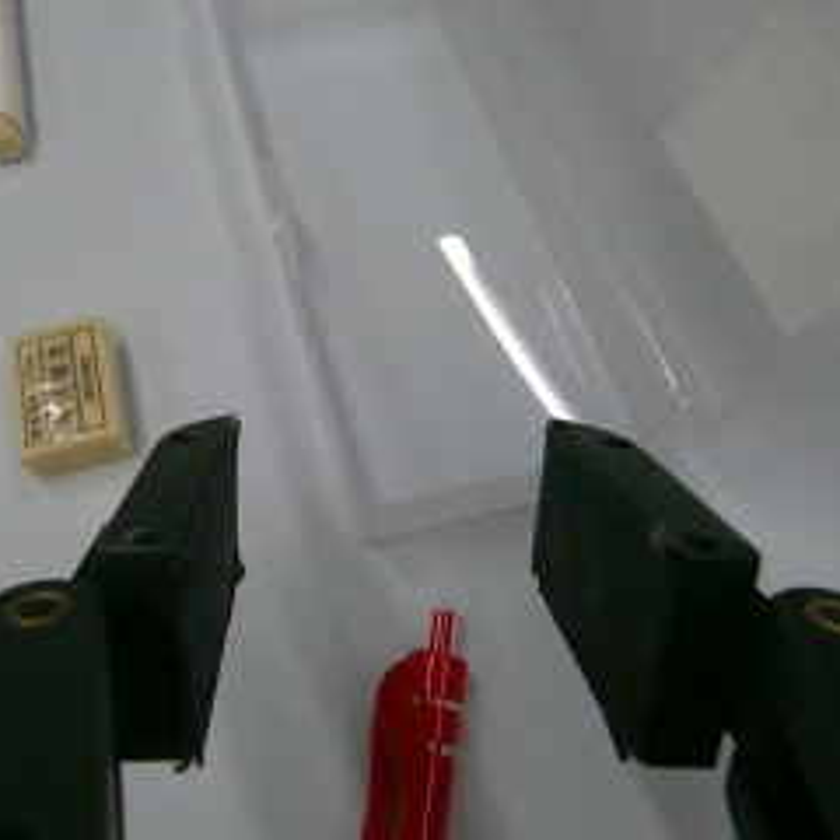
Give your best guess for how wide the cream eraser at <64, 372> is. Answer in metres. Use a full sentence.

Edge to edge, the cream eraser at <64, 372> spans 0.023 m.

